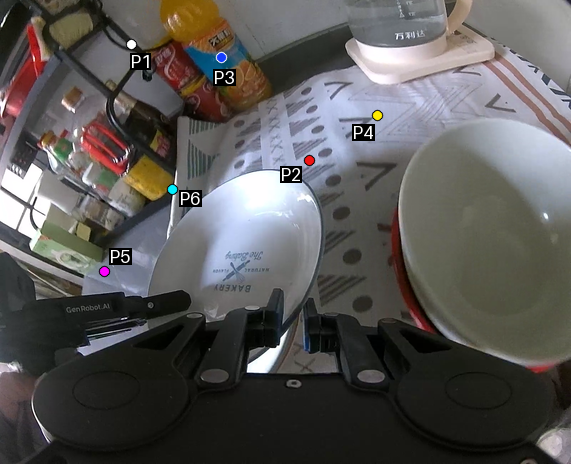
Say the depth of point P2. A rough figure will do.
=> ~0.31 metres
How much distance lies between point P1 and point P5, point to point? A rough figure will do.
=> ~0.45 metres
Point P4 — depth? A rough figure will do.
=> ~0.29 metres
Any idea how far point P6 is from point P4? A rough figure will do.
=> ~0.32 metres
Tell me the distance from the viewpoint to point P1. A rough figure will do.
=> ~0.29 metres
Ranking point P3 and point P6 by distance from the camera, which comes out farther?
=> point P6
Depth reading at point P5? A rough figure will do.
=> ~0.45 metres
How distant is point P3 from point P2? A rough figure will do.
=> ~0.21 metres
